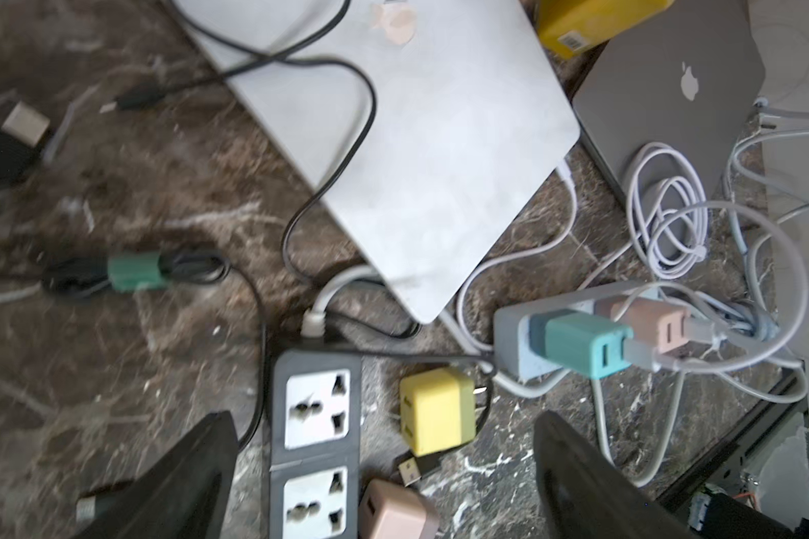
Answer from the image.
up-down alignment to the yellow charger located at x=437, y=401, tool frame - down by 10 cm
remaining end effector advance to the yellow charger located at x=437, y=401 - 9 cm
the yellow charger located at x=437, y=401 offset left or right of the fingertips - right by 4 cm
